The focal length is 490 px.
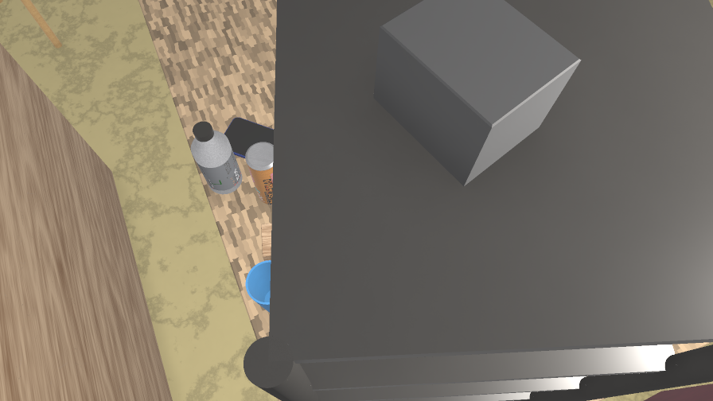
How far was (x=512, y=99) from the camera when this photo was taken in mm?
210

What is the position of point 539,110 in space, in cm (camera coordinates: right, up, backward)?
(8.8, 4.4, -23.9)

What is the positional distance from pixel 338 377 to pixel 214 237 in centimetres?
133.6

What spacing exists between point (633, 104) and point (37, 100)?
4.529 feet

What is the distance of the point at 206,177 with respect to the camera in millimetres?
853

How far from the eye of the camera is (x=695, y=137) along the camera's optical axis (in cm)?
27.0

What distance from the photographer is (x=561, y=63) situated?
22.0 centimetres

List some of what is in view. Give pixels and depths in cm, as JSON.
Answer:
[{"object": "box", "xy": [469, 79], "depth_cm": 21.5}, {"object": "can", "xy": [261, 169], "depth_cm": 77.4}, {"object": "bottle", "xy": [216, 158], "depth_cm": 79.6}]

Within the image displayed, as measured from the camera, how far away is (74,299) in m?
1.01

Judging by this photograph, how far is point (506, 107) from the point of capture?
0.21 m

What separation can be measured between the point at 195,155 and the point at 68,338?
45.0 centimetres

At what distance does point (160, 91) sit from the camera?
1855mm

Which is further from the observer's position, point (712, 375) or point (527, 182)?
point (712, 375)

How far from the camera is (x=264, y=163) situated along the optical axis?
0.78 metres

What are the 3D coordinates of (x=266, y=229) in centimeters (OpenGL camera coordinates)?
(-14.8, -4.8, -81.0)

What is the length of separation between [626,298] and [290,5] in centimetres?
24.8

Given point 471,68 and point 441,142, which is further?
point 441,142

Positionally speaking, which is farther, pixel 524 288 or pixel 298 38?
pixel 298 38
